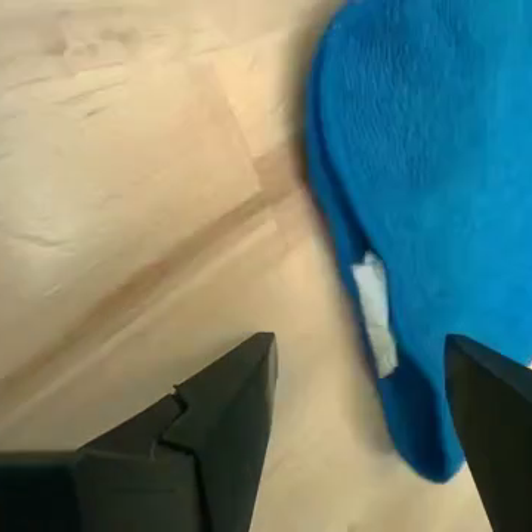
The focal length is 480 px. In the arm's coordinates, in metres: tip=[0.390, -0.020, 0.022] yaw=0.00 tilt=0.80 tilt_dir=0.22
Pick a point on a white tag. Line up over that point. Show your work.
White tag: at (374, 311)
Where the gripper would land: (313, 339)
Offset right in the image ~ 0.016 m
Offset up in the image ~ 0.005 m
Image right, in the arm's axes = (cos(yaw), sin(yaw)) = (cos(0.00), sin(0.00)) = (1.000, 0.000)
Image up, in the arm's axes = (-sin(yaw), cos(yaw)) = (0.000, 1.000)
Move = offset right * image right + offset up * image up = 0.016 * (1.000, 0.000) + 0.005 * (0.000, 1.000) = (0.016, 0.005) m
Goal = tip + move = (0.390, -0.020) + (0.016, 0.005) = (0.406, -0.015) m
Length of the move = sqrt(0.016**2 + 0.005**2) = 0.017 m
Lined up before moving (within 0.02 m)? 0.017 < 0.02, so yes
